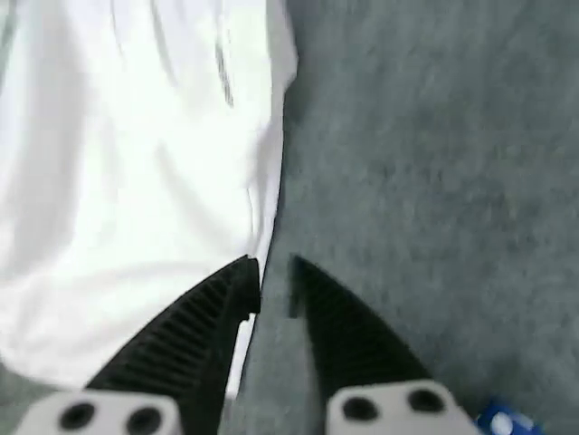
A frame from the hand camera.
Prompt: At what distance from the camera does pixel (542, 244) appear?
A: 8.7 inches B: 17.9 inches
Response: A: 8.7 inches

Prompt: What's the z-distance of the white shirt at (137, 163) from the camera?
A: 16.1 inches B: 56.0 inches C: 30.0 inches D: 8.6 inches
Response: D: 8.6 inches

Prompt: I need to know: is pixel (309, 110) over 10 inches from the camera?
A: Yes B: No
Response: B: No

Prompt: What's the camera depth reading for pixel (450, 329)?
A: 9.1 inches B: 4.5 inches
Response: A: 9.1 inches

